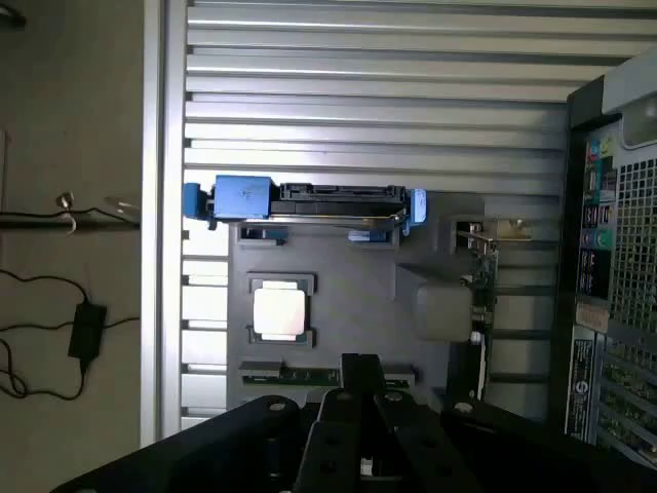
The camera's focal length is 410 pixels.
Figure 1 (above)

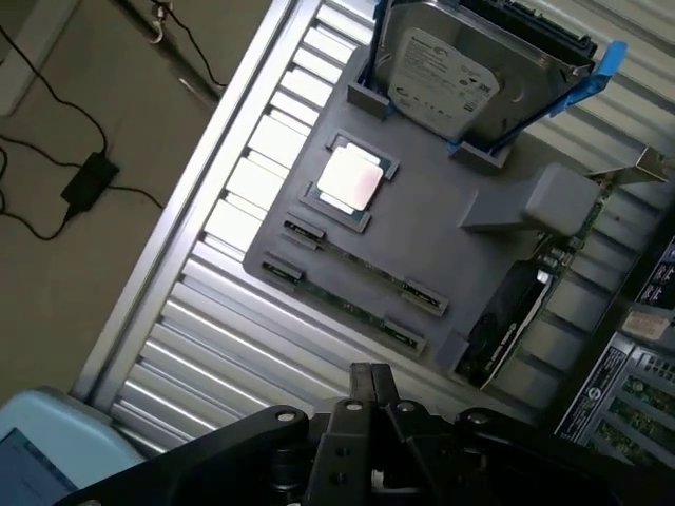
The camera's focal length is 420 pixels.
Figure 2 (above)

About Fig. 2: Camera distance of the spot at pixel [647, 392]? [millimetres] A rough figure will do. 295 millimetres.
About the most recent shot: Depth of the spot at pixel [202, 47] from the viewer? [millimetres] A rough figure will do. 1171 millimetres.
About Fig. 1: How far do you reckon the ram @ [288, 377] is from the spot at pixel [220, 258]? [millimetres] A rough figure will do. 119 millimetres.
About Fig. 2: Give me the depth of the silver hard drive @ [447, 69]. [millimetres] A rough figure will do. 232 millimetres.
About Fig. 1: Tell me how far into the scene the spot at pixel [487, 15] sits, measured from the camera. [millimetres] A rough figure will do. 340 millimetres.
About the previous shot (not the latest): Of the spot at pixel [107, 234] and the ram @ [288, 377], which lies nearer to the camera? The ram @ [288, 377].
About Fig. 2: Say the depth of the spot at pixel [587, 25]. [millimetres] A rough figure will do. 335 millimetres.
